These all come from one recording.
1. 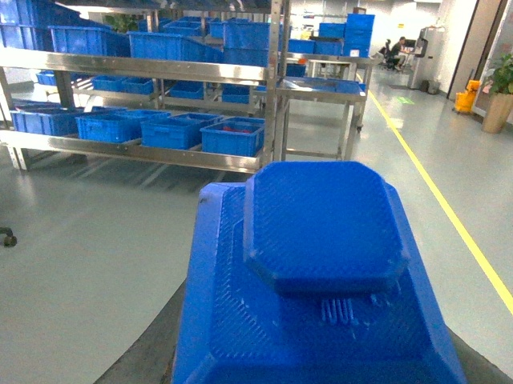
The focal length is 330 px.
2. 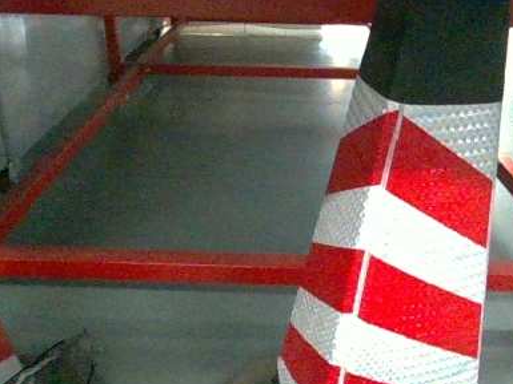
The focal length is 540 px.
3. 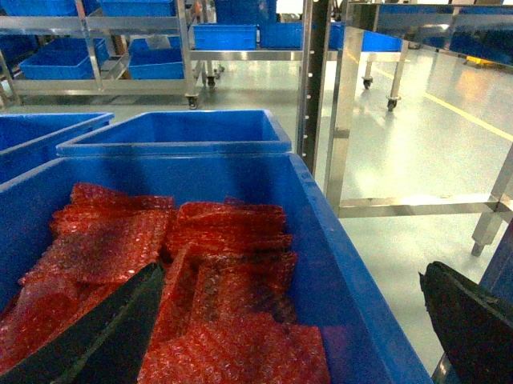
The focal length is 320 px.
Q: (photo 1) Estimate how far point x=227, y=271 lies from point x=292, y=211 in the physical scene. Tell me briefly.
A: That's roughly 1.8 cm.
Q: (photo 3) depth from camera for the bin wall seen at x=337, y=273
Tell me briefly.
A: I'd say 21.0 cm.
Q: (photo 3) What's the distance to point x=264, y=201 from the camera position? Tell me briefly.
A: 49.3 cm from the camera.
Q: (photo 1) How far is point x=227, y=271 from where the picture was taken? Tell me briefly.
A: 6.6 cm from the camera.
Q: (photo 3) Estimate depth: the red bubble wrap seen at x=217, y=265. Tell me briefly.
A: 36.8 cm.
